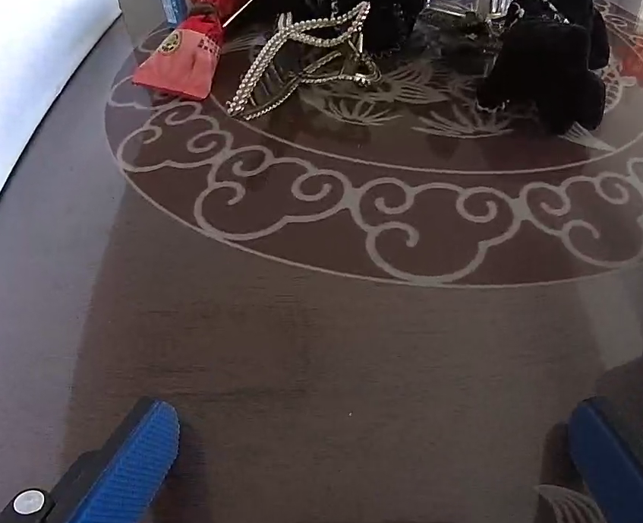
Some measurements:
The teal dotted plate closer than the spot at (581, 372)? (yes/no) not in view
Can you tell how far the spot at (22, 516) is from the camera? I need it in cm. 6.3
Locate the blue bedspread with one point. not in this picture
Tell me how far it is between the red drawstring pouch at pixel (186, 54) and the spot at (250, 179). I need it in cm. 8.6
Are the camera and the spot at (297, 441) less than 30 centimeters apart? (yes/no) yes
